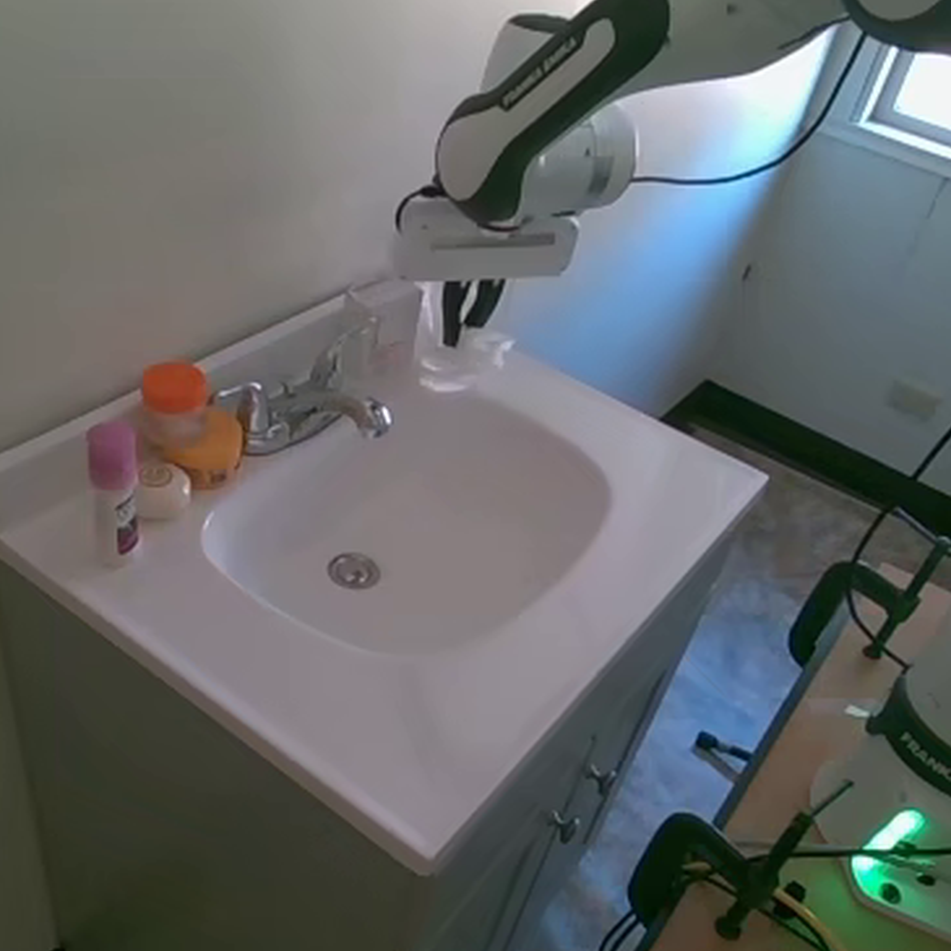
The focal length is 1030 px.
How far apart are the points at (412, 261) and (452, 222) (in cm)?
5.3
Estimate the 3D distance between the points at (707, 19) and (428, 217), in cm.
35.5
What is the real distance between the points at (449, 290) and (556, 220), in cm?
12.8
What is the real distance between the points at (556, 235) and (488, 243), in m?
0.075
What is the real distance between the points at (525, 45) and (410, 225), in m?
0.189
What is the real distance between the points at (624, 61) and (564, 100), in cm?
5.6
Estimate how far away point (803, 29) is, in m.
0.676
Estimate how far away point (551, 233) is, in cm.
105.6
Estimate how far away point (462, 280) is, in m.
1.070
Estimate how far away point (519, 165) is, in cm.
81.0
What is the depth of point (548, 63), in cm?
75.7
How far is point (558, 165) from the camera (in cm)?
84.7
